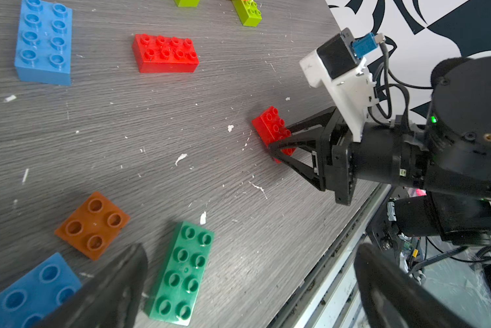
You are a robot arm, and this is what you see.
Q: After giving the photo a quarter turn to the left, is the gripper below or above the small orange brick near 93,225?
A: above
Q: Do you agree or disagree: the gripper isn't to the left of the green brick near 180,271 in the wrist camera image.
A: agree
Q: From the camera's view, a person staring at the small orange brick near 93,225 hears 'look at the green brick near 180,271'. Which way do they turn, right or left?
A: right
Q: In a top-to-bottom list of what's in the photo, would the blue brick near 16,297 be placed ahead of the small orange brick near 93,225?
A: no
Q: Would the blue brick near 16,297 mostly fit inside a crop of the image's left half?
A: yes
